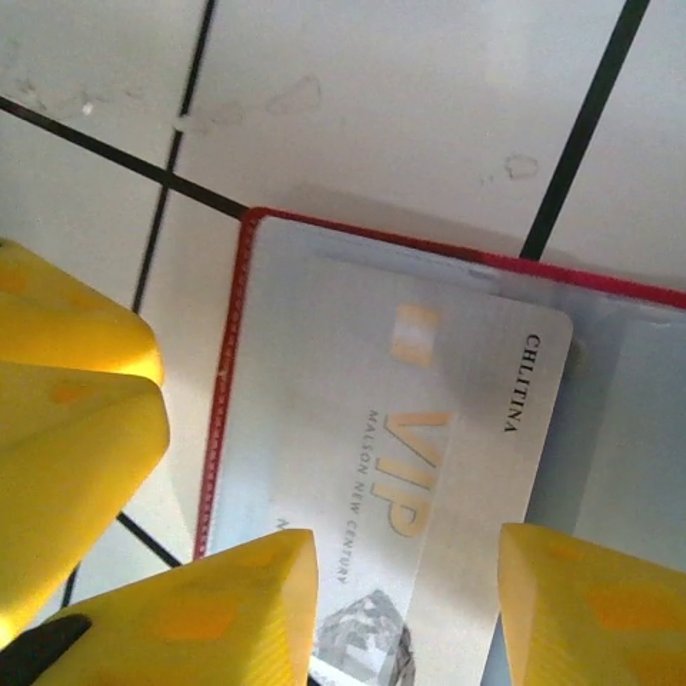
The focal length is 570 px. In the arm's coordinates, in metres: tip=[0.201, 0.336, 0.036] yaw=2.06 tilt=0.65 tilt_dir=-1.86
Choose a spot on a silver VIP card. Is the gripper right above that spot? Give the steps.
Silver VIP card: pixel (422, 443)
Where the gripper would land: (439, 532)
Error right in the picture: about -0.004 m
Error up in the picture: about 0.017 m
Picture right, in the arm's axes = (cos(yaw), sin(yaw)) = (cos(2.06), sin(2.06)) = (-0.470, 0.883)
Picture up, in the arm's axes = (-sin(yaw), cos(yaw)) = (-0.883, -0.470)
Move = error right * picture right + error up * picture up = -0.004 * (-0.470, 0.883) + 0.017 * (-0.883, -0.470) = (-0.013, -0.012) m
Target = tip + move = (0.201, 0.336) + (-0.013, -0.012) = (0.188, 0.324) m
Distance to move = sqrt((-0.013)^2 + (-0.012)^2) = 0.018 m
Lined up (within 0.02 m)? 0.018 < 0.02, so yes
